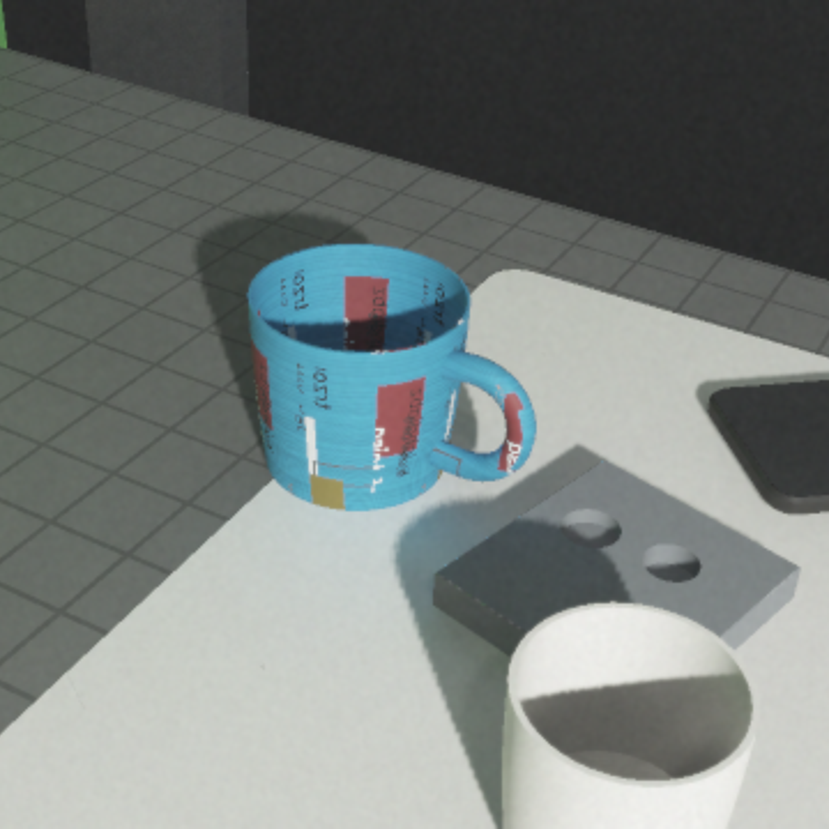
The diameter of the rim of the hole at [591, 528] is 2.0 cm.
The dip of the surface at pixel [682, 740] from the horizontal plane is 85 degrees.
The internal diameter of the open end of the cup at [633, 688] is 5.8 cm.
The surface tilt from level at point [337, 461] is 85 degrees.
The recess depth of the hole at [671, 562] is 0.8 cm.
